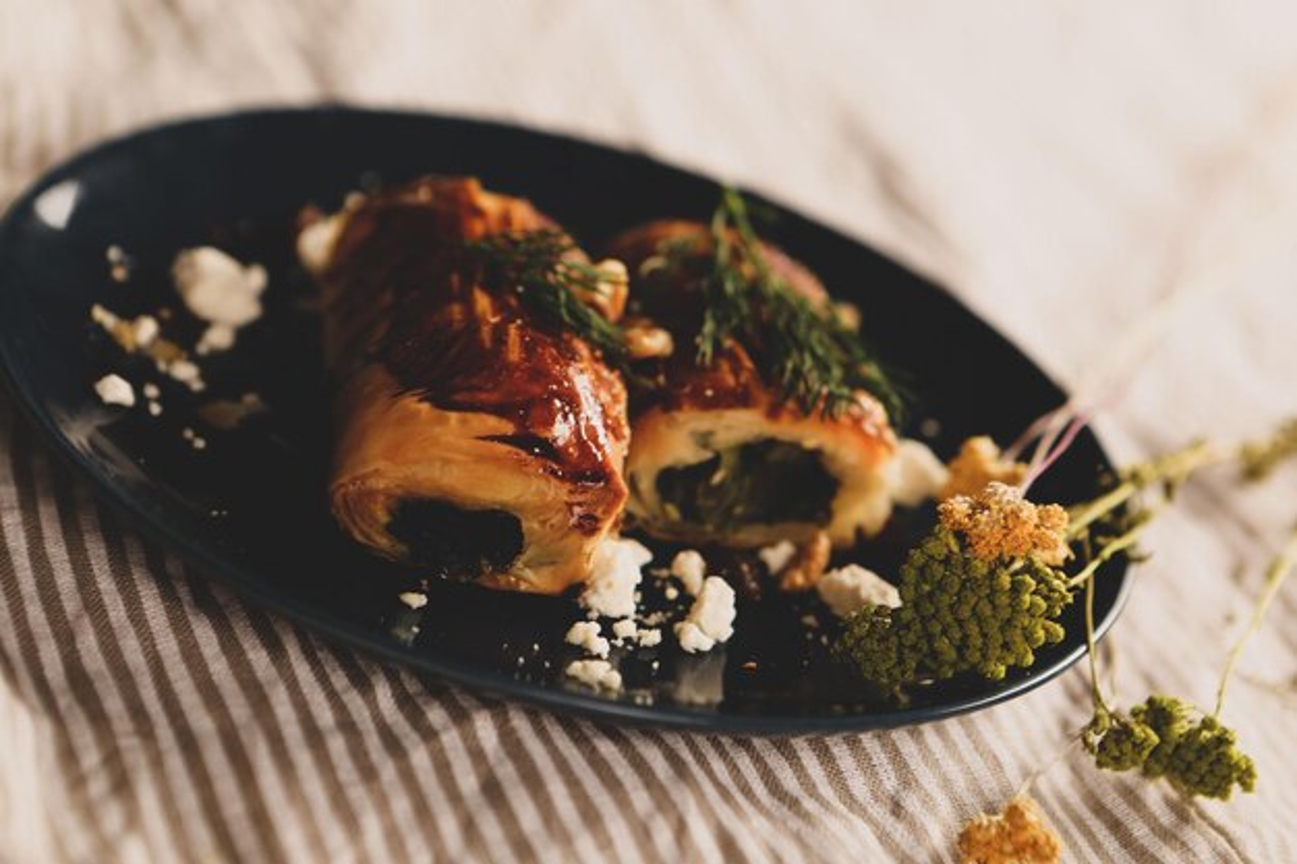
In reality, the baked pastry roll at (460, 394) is 0.06 metres wide.
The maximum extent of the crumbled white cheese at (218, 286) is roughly 0.02 metres.
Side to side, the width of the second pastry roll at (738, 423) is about 0.05 metres.
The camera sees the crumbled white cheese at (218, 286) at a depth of 0.39 metres.
